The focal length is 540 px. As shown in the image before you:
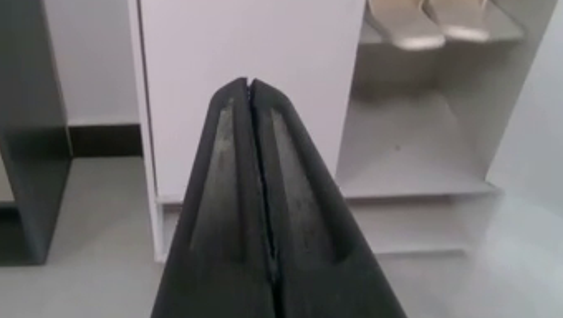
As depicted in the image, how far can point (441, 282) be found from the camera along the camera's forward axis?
2.847 ft

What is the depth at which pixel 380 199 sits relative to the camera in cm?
90.4

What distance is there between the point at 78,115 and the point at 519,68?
0.676 metres

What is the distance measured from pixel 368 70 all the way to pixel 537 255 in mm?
382

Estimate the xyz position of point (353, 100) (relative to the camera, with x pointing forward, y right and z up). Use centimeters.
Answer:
(92.2, 11.2, 9.6)

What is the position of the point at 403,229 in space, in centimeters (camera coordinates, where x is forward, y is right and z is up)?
(88.0, 17.8, -10.5)

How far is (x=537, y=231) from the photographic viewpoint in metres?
0.942

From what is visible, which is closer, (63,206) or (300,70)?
(300,70)

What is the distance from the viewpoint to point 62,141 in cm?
89.9

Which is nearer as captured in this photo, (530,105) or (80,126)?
(530,105)

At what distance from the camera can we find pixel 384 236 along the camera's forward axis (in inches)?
34.39

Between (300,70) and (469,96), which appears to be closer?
(300,70)

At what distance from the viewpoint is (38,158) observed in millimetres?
769

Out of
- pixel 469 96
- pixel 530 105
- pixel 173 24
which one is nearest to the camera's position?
pixel 173 24

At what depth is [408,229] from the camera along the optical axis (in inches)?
34.68

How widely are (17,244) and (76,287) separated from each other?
11.0cm

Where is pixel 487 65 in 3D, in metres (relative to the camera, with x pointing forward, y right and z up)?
(0.806, 0.280, 0.131)

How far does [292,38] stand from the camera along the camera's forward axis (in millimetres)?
605

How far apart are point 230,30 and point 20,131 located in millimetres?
325

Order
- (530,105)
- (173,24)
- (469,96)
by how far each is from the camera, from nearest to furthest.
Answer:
(173,24), (530,105), (469,96)

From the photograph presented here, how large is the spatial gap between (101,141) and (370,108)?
0.467 m

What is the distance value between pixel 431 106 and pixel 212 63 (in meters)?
0.447

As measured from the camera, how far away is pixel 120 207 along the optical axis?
0.887 meters
